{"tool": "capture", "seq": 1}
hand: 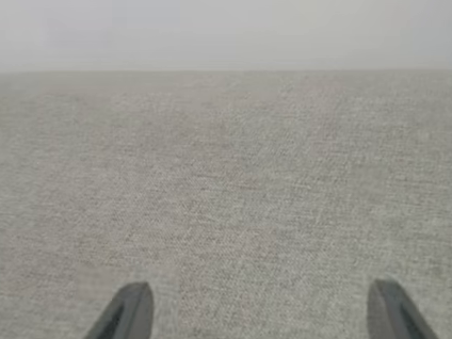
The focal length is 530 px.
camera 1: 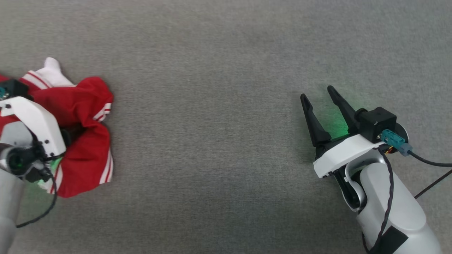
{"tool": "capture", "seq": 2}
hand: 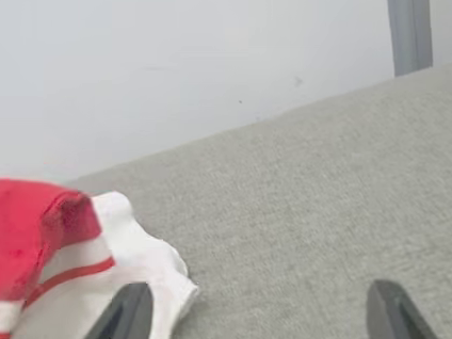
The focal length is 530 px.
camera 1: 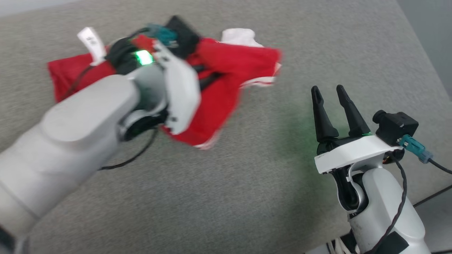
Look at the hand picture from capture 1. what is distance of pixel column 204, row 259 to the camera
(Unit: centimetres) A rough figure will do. 17
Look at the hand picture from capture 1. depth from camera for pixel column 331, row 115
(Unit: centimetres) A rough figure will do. 24
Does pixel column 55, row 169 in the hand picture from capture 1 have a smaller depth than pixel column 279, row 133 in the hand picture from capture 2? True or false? True
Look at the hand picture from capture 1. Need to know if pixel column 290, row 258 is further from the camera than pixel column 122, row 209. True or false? False
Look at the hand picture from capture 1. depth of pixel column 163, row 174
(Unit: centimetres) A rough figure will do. 22
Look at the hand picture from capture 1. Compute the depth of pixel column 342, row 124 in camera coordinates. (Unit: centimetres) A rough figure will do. 23
